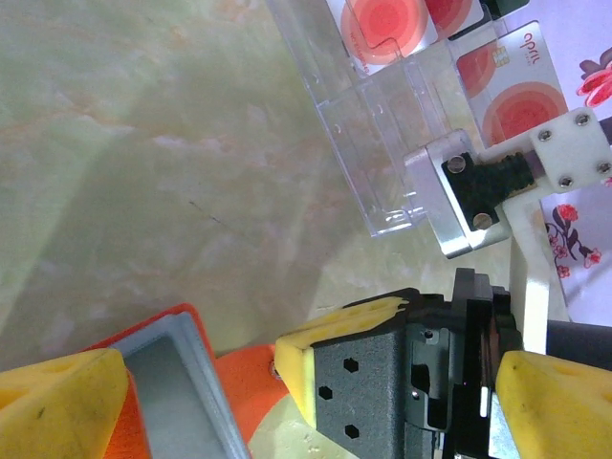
The estimated depth of the holder at (240, 392) from the camera is 174 mm.
The spot at pixel (565, 176) is at a depth of 113 mm.
The distance separating the spot at pixel (105, 339) and the holder at (240, 392) is roughly 66 mm.
Between the spot at pixel (25, 63) and the spot at pixel (307, 22), the one closer to the camera is the spot at pixel (25, 63).
By my estimate, the spot at pixel (484, 294) is 153 mm from the camera.
The vector from the spot at pixel (307, 22) to the spot at pixel (120, 251) has a length of 197 mm.
The distance between the camera and the spot at pixel (105, 339) comes out to 142 mm.
